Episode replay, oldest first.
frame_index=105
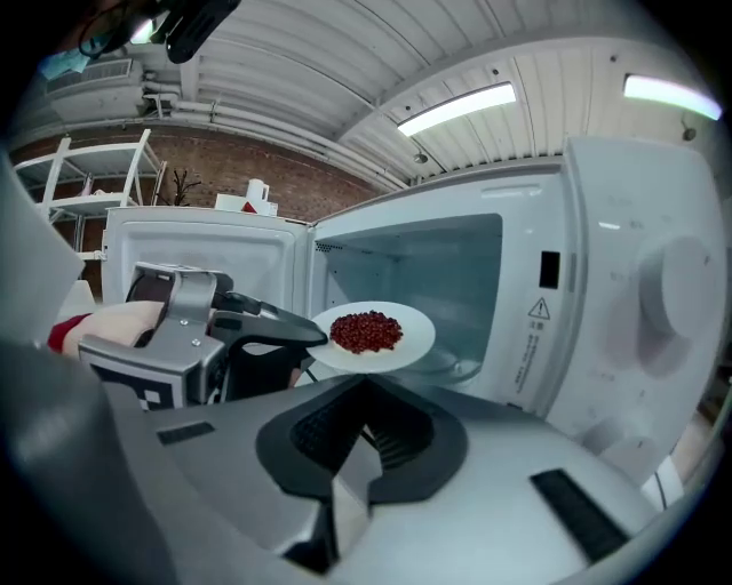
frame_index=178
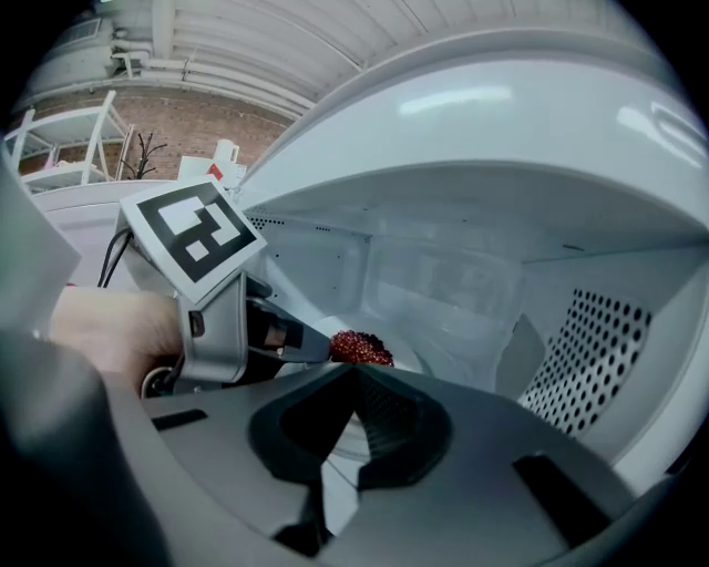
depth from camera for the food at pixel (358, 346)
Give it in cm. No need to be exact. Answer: approx. 19 cm
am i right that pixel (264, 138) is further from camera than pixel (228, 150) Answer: yes
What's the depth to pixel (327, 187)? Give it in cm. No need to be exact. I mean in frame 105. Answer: approx. 214 cm
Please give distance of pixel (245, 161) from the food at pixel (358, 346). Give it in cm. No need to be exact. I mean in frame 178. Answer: approx. 215 cm
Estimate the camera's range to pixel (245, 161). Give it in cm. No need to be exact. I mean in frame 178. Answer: approx. 137 cm
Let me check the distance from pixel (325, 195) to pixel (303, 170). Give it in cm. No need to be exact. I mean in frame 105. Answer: approx. 44 cm
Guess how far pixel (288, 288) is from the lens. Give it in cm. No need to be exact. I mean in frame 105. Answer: approx. 27 cm
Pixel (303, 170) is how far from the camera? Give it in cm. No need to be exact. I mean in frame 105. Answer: approx. 188 cm
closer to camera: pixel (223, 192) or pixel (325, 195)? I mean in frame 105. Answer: pixel (223, 192)
